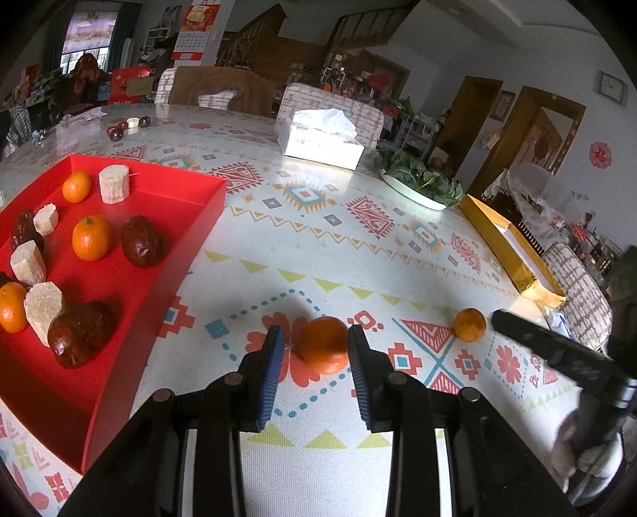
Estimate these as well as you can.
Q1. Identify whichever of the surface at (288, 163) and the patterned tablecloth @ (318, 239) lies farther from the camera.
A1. the surface at (288, 163)

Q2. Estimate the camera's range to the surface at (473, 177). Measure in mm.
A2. 2366 millimeters

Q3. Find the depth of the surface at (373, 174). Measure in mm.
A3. 455 millimeters

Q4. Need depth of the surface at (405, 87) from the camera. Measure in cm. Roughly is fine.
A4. 338 centimeters

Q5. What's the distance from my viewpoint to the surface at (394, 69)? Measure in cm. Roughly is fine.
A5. 317 centimeters

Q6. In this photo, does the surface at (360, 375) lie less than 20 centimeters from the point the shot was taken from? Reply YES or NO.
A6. YES

